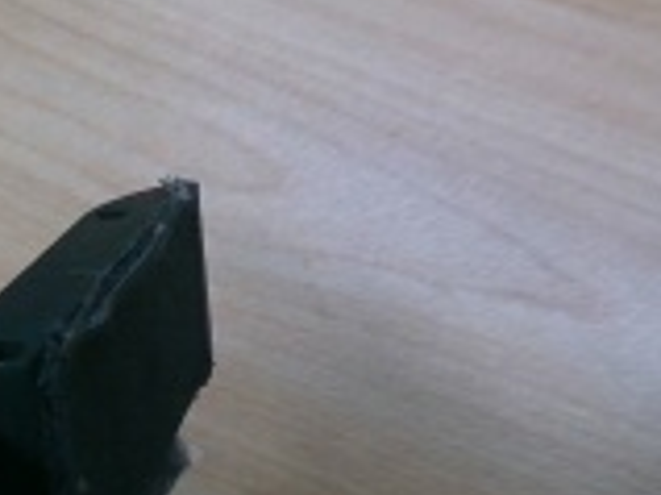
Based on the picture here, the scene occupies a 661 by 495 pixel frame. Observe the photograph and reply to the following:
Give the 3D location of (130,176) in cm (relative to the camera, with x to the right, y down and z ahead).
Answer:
(-2.9, -1.1, 14.1)

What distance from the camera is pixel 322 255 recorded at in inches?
5.16

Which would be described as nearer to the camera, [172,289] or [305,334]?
[172,289]

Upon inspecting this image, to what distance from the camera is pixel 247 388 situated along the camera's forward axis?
124mm

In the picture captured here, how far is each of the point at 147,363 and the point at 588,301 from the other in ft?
0.209

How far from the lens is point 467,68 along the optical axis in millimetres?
142

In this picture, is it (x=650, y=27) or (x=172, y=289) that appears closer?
(x=172, y=289)

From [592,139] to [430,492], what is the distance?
0.189ft

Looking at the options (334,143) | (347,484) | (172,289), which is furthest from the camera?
(334,143)

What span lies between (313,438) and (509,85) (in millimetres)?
62

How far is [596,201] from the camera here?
12.8 cm

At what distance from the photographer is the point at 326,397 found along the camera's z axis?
0.399 feet

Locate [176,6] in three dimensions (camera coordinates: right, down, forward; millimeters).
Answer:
(-25, -41, 156)

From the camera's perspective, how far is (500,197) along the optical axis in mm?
131

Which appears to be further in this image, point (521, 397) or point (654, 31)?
point (654, 31)

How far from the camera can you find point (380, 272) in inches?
5.06

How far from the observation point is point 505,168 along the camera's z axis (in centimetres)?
13.3

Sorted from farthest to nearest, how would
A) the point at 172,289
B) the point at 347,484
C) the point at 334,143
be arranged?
the point at 334,143 > the point at 347,484 > the point at 172,289

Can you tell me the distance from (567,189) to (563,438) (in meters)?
0.037

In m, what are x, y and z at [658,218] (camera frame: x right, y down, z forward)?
(0.048, -0.004, 0.126)

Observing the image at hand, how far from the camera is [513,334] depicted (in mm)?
121

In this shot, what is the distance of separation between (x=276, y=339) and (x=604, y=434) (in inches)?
1.80
